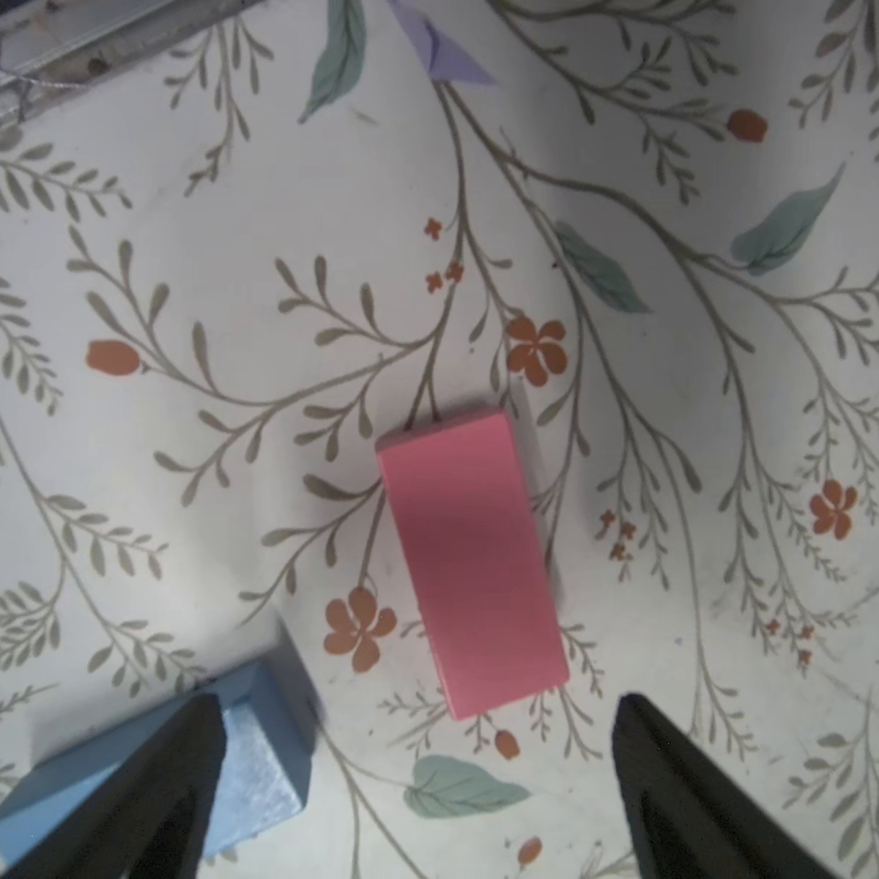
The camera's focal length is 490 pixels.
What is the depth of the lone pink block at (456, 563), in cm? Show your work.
Physical span ≈ 2.9 cm
Opposite edges: (410, 577), (542, 539)
Span in pixels = √((542 − 410)² + (577 − 539)²) = 137 px
Distance = focal length × physical span / span in pixels = 490 × 2.9 / 137 = 10.4 cm
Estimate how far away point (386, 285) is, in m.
0.111
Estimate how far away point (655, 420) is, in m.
0.121
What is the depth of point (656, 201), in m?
0.115
